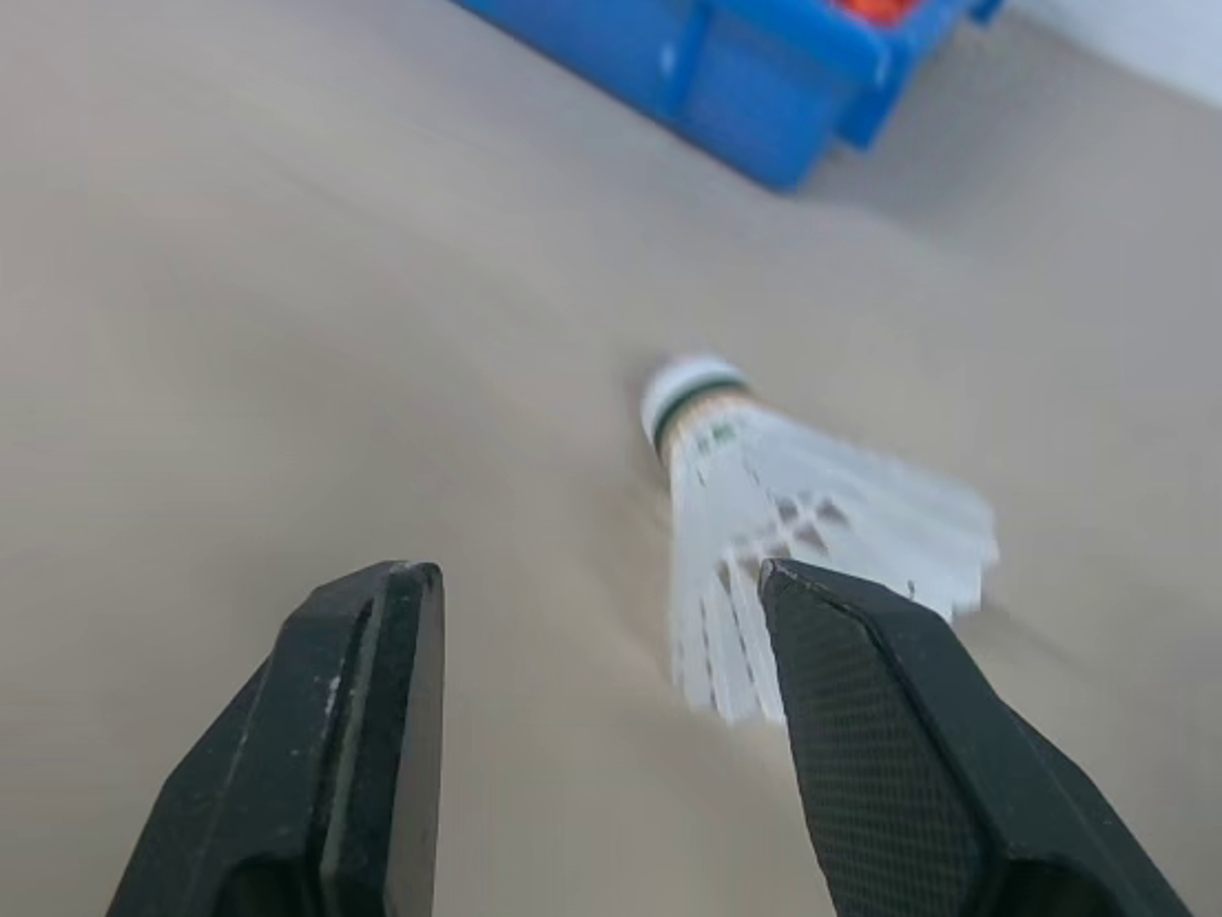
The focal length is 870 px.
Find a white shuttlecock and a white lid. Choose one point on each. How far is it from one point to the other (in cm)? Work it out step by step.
White shuttlecock: pixel (767, 488), depth ~ 17.7 cm
White lid: pixel (694, 373), depth ~ 19.4 cm
Offset in the image plane ~ 2.8 cm
Depth offset = 19.4 - 17.7 = 1.7 cm
Distance = sqrt(offset in the image plane**2 + depth offset**2) = sqrt(2.8**2 + 1.7**2) = 3.3 cm
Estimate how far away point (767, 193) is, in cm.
28.7
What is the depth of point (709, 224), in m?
0.269
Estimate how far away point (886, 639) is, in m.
0.073
